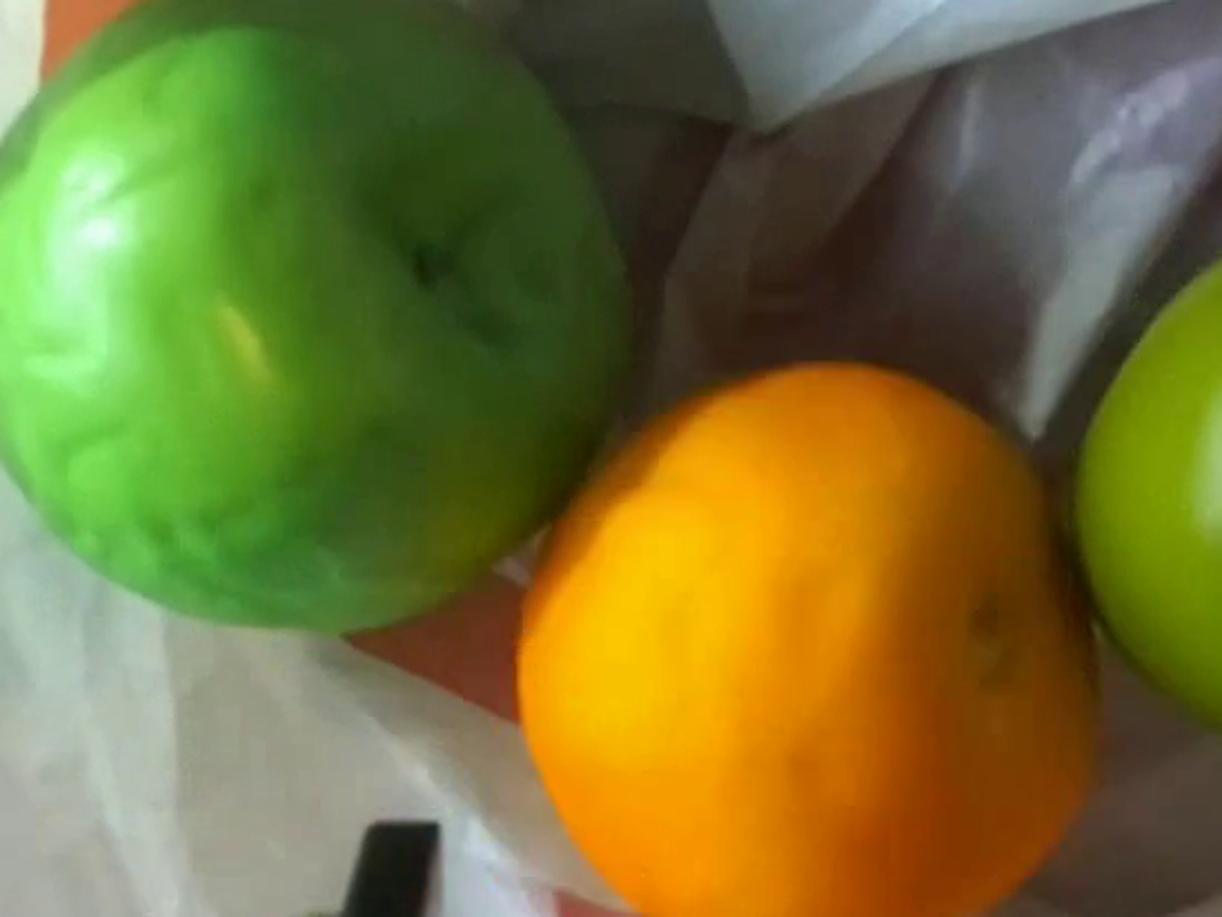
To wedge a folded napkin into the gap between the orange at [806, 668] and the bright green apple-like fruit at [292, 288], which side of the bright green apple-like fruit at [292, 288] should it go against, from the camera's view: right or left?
right
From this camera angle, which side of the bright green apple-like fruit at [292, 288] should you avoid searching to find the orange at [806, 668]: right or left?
left
